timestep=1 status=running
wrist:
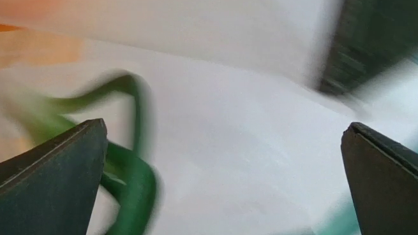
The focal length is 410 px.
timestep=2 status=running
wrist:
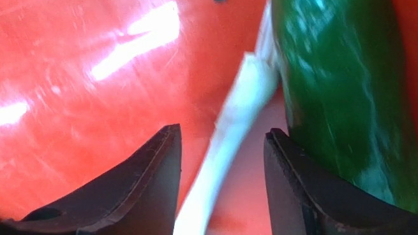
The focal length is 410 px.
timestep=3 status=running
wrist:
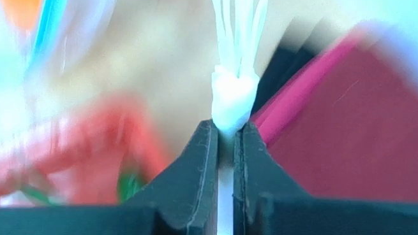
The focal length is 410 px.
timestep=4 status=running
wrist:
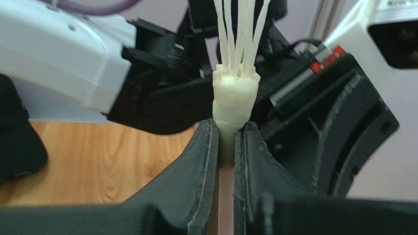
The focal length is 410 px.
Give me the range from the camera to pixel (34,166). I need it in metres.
Around 0.542 metres.
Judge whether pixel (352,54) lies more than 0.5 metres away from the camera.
Nope.
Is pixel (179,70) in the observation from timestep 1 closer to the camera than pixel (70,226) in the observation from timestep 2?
Nope.
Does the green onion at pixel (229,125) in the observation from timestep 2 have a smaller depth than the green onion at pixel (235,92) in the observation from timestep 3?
Nope.
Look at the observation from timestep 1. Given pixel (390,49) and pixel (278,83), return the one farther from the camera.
Pixel (278,83).
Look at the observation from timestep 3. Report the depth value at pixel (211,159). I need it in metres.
Around 0.109 metres.
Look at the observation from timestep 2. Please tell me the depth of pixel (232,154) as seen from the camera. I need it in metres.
Around 0.175 metres.
